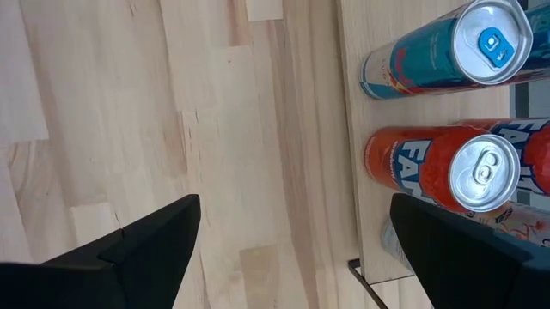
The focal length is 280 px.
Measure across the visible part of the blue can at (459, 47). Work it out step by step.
Physical size: about 12.8 cm
Endpoints: (363, 66), (531, 33)
Size in pixels = sqrt((531 - 363)^2 + (66 - 33)^2) = 171 px
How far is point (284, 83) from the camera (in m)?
0.330
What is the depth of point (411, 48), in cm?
20.1
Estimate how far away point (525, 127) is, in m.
0.227
